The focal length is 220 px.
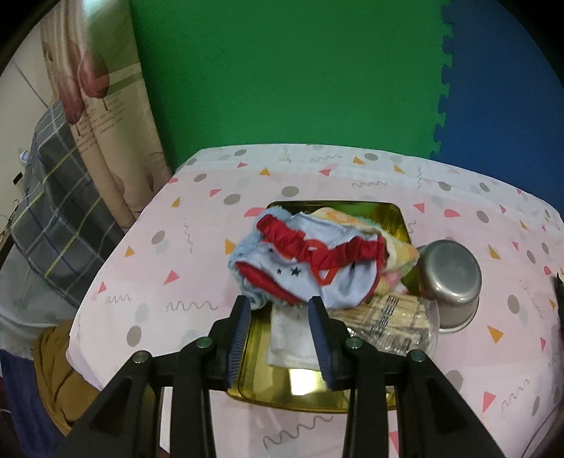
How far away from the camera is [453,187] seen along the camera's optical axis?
31.9 cm

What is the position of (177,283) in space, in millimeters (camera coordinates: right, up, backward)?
(-139, -57, -274)

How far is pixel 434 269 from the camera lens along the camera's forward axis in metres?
0.191

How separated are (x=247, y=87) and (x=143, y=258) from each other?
1.438 feet

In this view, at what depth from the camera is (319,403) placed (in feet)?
0.527

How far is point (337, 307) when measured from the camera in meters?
0.147

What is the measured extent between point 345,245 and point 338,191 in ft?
0.701

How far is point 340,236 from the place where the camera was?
0.182 metres

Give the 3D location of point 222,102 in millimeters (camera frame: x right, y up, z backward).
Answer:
(-144, 362, -461)

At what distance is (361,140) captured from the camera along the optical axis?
1.416 ft

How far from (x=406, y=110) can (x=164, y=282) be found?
560 mm

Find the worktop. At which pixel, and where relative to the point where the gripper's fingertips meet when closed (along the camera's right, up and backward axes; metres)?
(197,247), offset (-0.122, 0.027, -0.183)

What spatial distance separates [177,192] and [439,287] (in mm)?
494

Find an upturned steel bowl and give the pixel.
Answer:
(451, 278)

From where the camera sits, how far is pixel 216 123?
51.1 cm

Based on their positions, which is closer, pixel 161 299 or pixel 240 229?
pixel 161 299

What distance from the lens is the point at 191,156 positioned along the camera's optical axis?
0.561 metres

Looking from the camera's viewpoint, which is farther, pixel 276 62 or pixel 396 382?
pixel 276 62

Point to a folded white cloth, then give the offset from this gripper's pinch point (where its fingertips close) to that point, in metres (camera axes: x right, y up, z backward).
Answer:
[289, 338], offset (0.010, -0.051, -0.048)

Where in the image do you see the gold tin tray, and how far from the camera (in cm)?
(398, 226), 23.9 cm

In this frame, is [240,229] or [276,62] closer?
[240,229]
